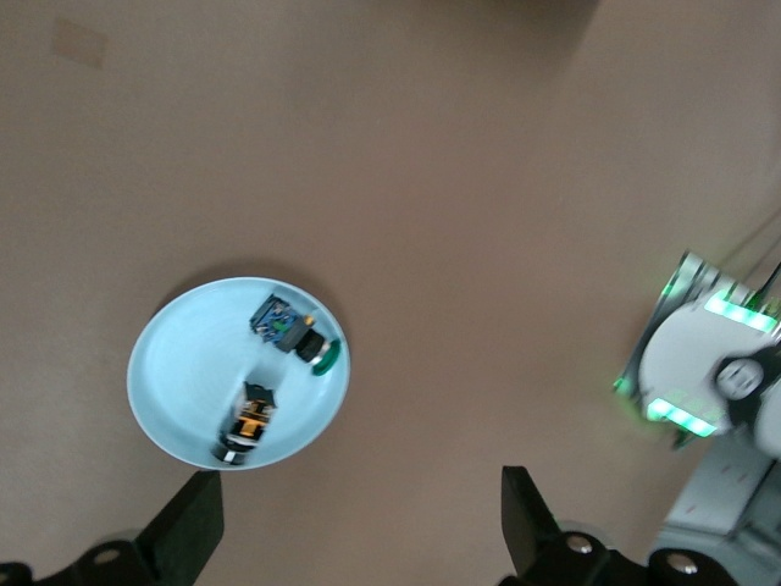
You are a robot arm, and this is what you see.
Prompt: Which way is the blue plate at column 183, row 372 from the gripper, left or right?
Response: left

